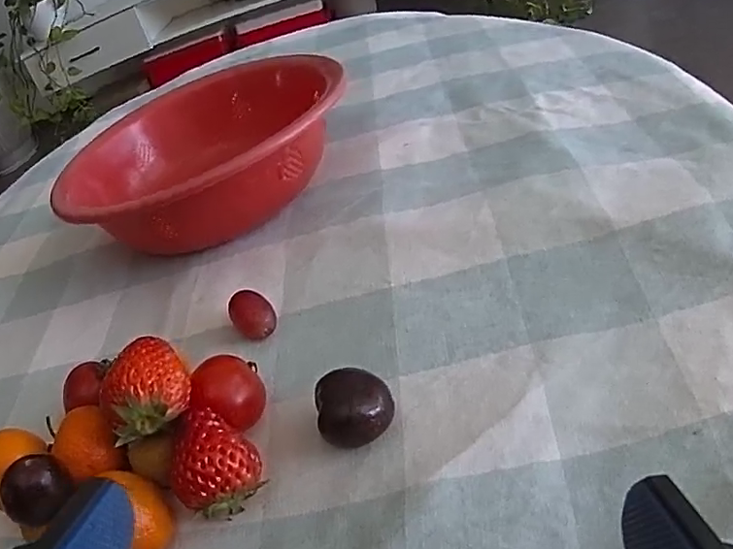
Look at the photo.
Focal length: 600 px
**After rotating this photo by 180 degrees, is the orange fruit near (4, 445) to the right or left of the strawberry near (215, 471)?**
right

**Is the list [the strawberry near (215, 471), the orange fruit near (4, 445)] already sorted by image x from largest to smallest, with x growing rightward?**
yes

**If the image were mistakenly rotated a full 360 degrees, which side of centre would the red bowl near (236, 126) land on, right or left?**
left

